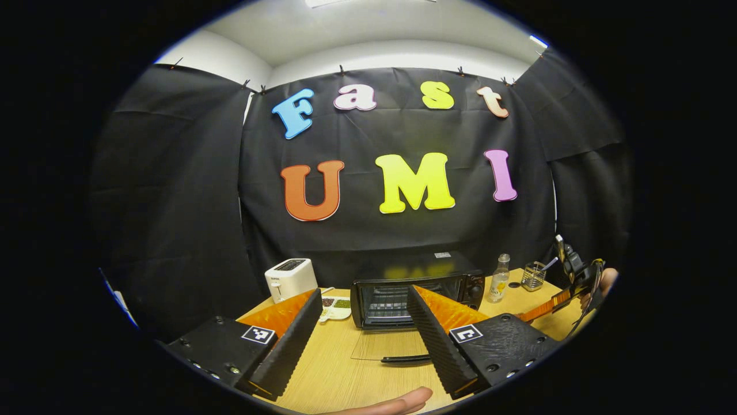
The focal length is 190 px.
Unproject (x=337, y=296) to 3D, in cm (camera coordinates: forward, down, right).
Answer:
(64.0, 37.8, -10.9)

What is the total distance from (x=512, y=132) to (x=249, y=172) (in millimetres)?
1407

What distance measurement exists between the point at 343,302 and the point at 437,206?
57.2 centimetres

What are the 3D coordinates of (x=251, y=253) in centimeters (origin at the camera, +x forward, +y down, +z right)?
(78.9, 24.7, -58.5)

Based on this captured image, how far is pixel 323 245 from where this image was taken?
30.67 inches

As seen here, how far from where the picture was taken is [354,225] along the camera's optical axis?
30.33 inches

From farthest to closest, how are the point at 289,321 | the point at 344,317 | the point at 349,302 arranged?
the point at 349,302 > the point at 344,317 > the point at 289,321

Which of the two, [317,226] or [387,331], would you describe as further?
[317,226]

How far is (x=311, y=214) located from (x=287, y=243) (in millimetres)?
199

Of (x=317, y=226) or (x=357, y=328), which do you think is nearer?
(x=357, y=328)

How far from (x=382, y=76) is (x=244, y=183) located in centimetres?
100.2

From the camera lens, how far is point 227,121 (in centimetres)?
63.8

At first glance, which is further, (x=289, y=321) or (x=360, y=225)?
(x=360, y=225)

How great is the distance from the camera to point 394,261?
21.10 inches

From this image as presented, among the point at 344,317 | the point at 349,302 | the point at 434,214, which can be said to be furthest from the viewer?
the point at 434,214

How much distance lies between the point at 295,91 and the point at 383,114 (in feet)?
1.870

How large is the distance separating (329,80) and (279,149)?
0.559 m

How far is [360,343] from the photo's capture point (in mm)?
361

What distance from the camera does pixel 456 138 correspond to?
74.8cm

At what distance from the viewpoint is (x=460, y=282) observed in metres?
0.357

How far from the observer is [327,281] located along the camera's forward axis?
77.6 cm

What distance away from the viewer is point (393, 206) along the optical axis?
759 millimetres

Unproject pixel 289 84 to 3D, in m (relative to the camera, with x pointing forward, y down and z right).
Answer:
(0.795, -0.872, -0.461)
